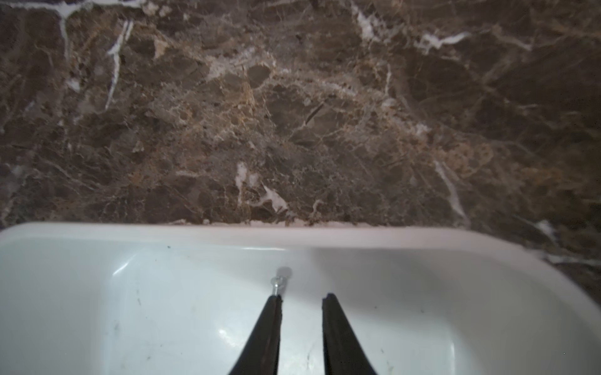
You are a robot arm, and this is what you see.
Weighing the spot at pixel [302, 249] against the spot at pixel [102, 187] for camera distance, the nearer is the spot at pixel [302, 249].
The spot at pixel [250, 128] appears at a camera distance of 14.8 cm.
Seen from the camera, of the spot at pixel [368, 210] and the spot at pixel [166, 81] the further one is the spot at pixel [166, 81].
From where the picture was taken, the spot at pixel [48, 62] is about 18.1 cm away.
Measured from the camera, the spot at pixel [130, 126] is 16.3 cm away.
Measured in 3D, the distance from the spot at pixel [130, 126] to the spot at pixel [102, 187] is 4.8 cm.
